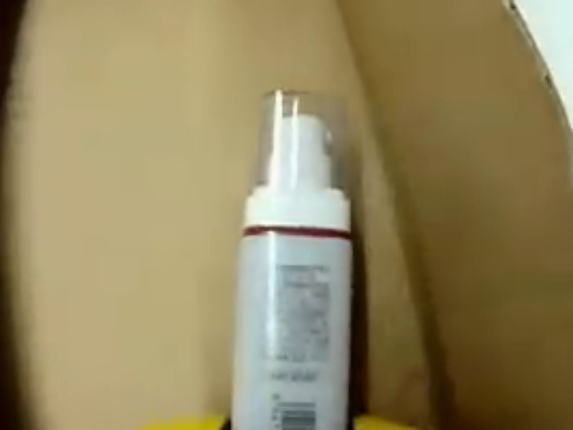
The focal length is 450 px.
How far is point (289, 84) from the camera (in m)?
0.148
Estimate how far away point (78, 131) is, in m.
0.143
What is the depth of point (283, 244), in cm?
11.0
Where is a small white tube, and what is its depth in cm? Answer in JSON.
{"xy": [291, 377], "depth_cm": 10.0}
